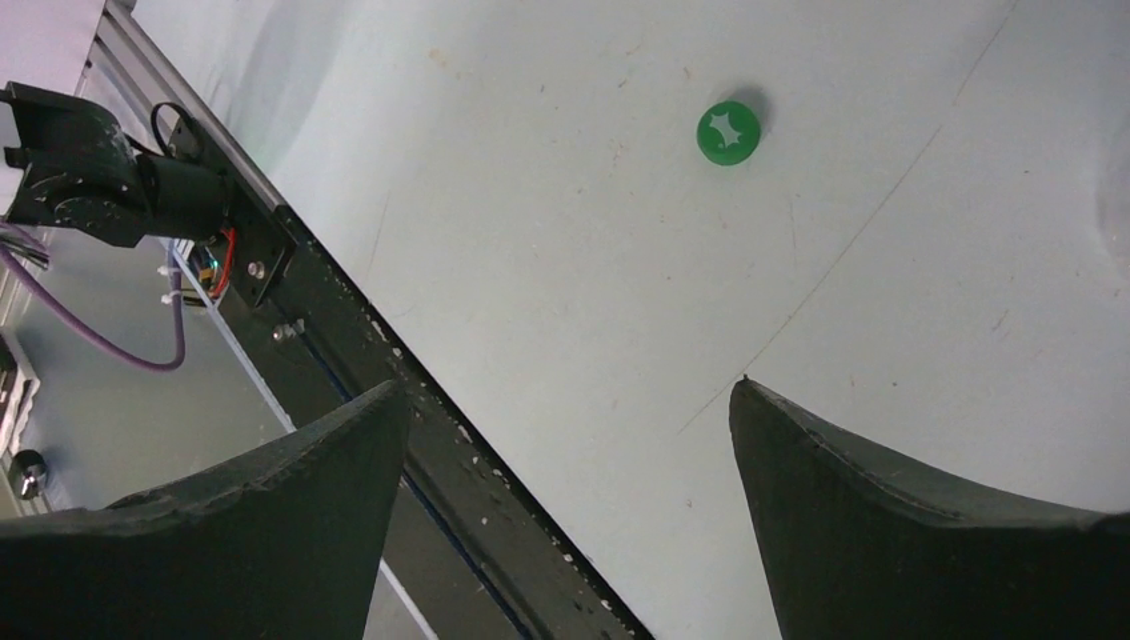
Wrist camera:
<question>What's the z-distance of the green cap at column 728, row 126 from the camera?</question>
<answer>roughly 0.280 m</answer>
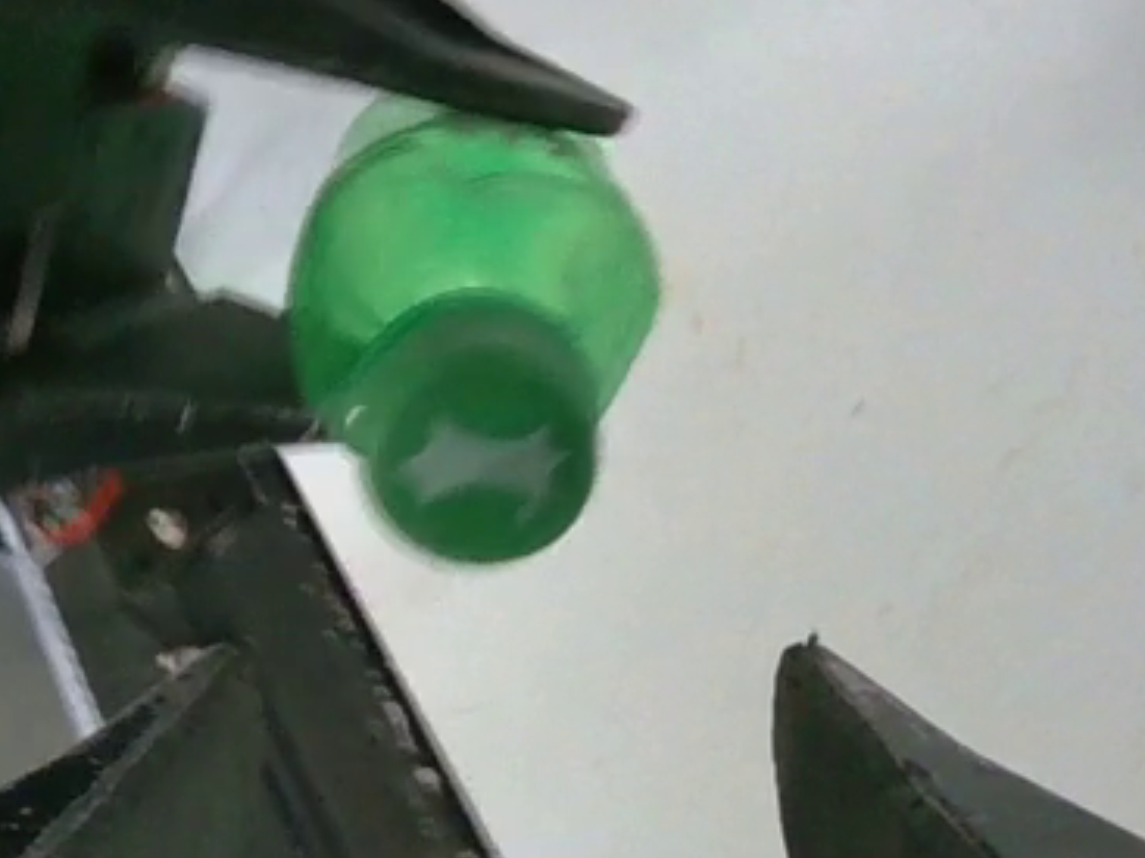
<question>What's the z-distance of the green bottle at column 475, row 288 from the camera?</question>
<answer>roughly 0.174 m</answer>
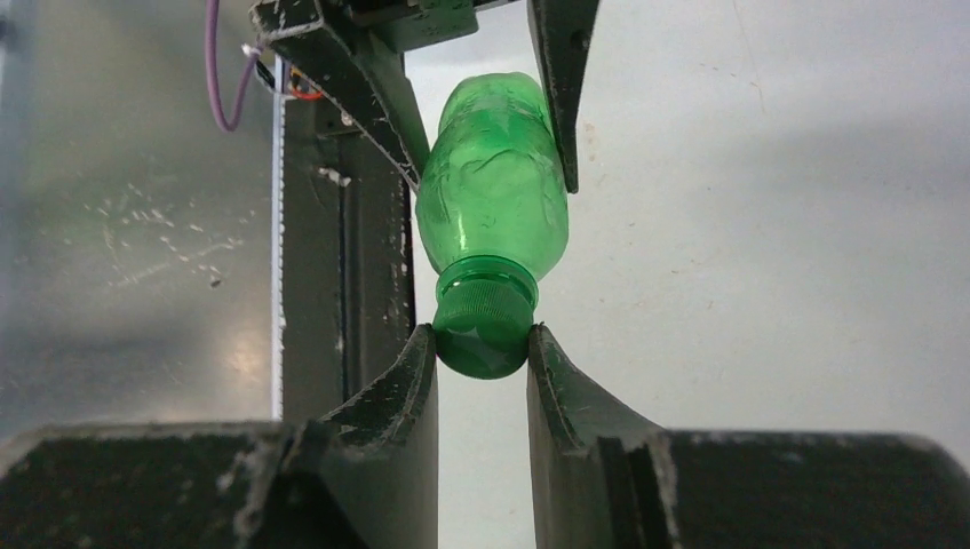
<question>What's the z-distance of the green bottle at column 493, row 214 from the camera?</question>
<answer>roughly 0.164 m</answer>
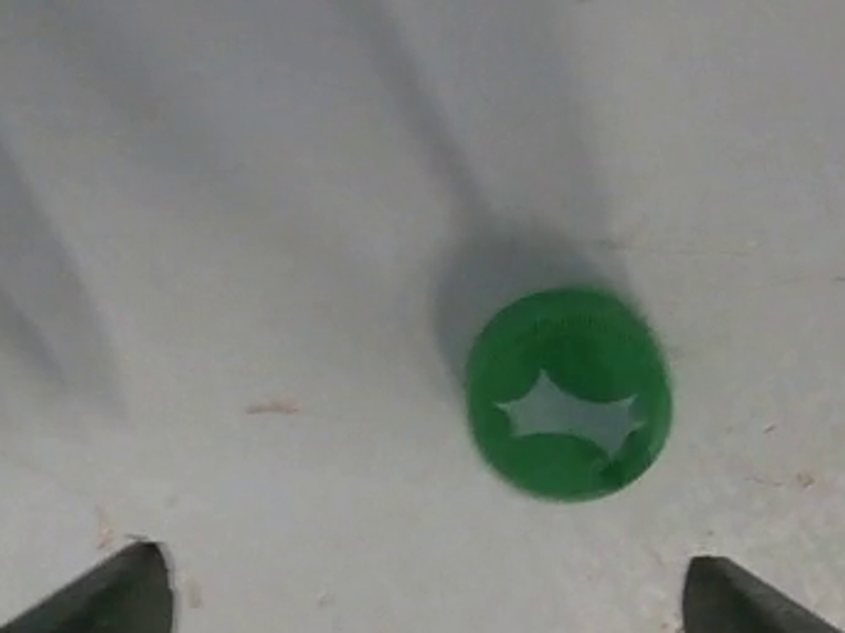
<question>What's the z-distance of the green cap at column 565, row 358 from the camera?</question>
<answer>roughly 0.145 m</answer>
